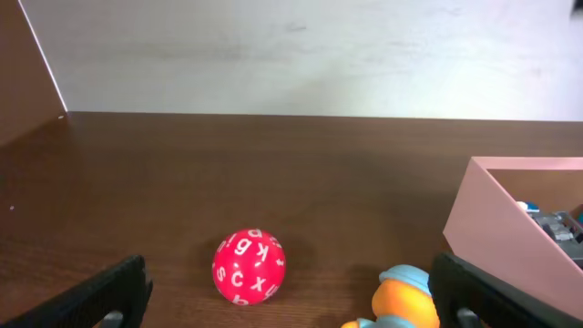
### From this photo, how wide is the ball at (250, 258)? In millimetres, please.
60

